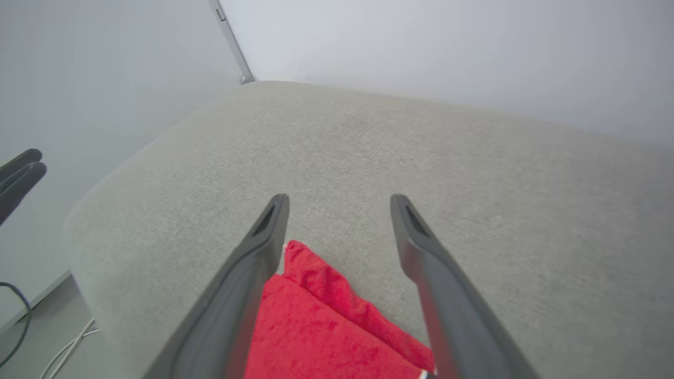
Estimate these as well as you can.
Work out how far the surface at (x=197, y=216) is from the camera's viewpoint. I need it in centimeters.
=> 32.3 cm.
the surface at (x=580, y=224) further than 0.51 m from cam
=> No.
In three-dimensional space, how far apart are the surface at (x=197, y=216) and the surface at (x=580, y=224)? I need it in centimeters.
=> 40.3 cm.
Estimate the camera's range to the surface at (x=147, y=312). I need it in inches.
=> 10.1 in.
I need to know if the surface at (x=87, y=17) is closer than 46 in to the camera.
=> Yes.
